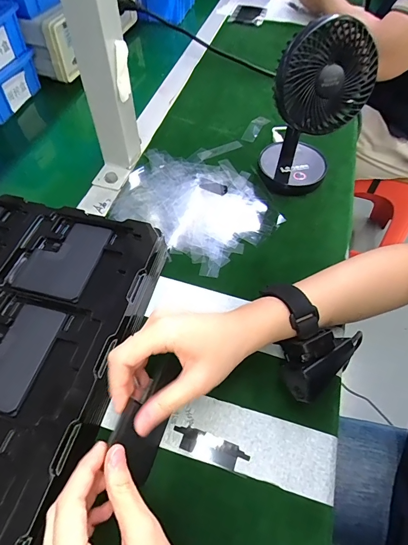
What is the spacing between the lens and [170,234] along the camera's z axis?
1.378 feet

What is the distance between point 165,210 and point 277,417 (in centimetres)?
27.7

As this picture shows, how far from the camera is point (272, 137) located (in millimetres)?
525

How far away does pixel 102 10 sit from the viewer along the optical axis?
328mm

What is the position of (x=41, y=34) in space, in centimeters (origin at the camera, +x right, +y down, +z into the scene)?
(-25.7, -37.6, 53.8)

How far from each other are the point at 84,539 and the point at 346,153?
0.58 metres

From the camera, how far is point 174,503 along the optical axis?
26.8 centimetres

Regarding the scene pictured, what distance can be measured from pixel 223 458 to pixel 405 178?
110.8 cm

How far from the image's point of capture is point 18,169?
0.62 m

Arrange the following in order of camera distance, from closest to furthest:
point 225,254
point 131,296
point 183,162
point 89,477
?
point 89,477
point 131,296
point 225,254
point 183,162

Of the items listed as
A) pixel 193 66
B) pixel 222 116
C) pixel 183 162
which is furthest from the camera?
pixel 193 66

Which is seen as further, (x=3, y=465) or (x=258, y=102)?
(x=258, y=102)

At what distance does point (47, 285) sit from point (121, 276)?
71mm

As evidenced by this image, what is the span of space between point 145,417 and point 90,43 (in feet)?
1.20

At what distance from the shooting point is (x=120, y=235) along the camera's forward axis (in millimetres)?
361

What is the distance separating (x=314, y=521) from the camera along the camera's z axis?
0.26 metres

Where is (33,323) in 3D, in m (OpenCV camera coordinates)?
(-0.153, 0.046, 0.305)

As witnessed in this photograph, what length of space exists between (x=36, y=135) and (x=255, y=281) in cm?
50.5

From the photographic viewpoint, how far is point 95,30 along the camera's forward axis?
0.34 metres

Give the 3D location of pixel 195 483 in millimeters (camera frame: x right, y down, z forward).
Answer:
(-7, 171, 276)

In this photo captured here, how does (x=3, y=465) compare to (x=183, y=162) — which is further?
(x=183, y=162)

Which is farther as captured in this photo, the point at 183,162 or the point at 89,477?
the point at 183,162

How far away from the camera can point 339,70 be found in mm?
352
